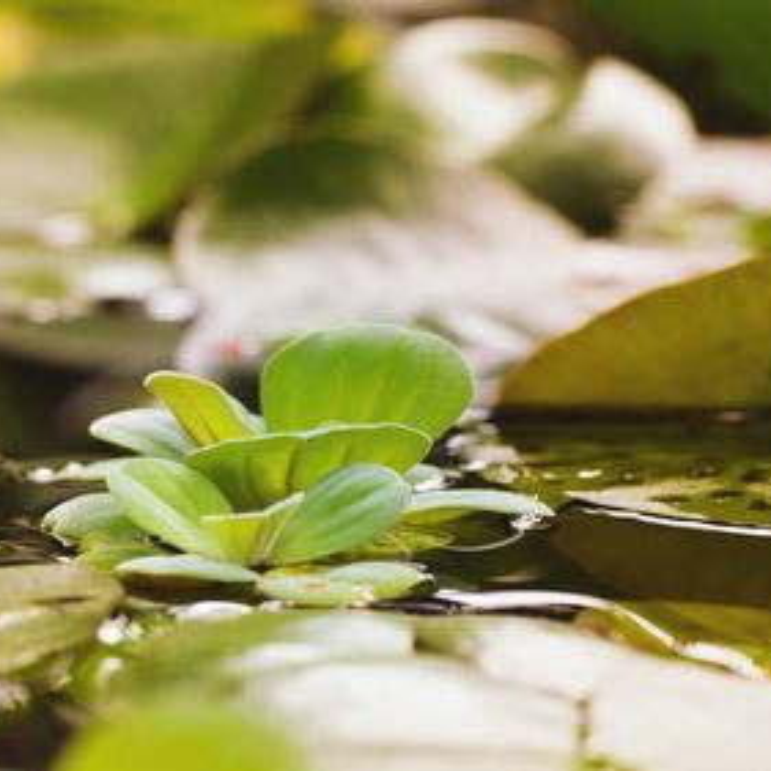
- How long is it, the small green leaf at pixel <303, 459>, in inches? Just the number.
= 1.6
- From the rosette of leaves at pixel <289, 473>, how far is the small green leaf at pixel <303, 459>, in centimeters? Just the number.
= 0.7
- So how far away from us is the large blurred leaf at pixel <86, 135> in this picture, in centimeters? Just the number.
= 106.7
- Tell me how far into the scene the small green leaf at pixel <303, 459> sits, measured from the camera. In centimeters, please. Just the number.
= 44.8
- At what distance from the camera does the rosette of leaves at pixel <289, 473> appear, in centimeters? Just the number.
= 45.4
